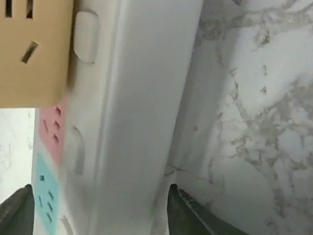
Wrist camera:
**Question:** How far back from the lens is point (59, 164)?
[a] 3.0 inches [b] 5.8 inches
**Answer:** [b] 5.8 inches

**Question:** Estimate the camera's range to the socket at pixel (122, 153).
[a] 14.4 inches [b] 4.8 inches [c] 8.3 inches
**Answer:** [b] 4.8 inches

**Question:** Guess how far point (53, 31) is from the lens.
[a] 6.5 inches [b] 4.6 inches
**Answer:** [b] 4.6 inches

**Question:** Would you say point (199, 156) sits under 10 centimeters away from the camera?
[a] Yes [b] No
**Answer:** [b] No

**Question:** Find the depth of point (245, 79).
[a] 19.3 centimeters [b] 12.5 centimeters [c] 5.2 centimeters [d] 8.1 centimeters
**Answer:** [b] 12.5 centimeters

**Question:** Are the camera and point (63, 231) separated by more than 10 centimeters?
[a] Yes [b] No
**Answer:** [a] Yes

